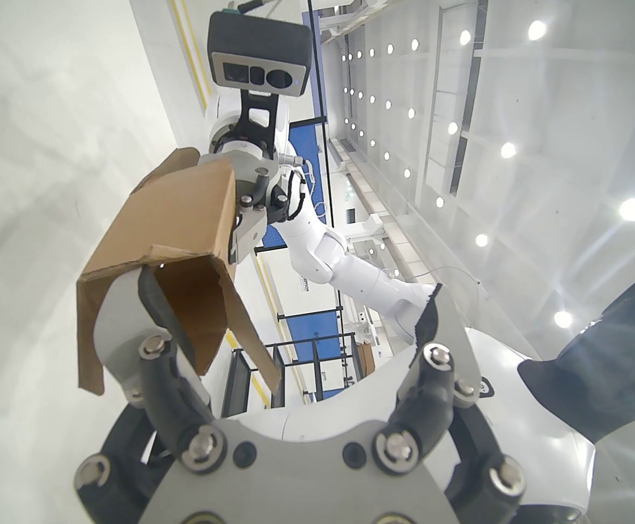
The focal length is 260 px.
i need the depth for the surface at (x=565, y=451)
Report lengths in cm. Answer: 30.6 centimetres
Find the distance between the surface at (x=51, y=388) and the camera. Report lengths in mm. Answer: 206 millimetres
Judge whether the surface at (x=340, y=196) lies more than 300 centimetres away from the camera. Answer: yes
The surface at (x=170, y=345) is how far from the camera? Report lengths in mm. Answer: 74 millimetres
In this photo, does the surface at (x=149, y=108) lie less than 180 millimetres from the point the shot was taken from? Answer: no
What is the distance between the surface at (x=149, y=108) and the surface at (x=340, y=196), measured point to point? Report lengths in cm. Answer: 631.9 centimetres
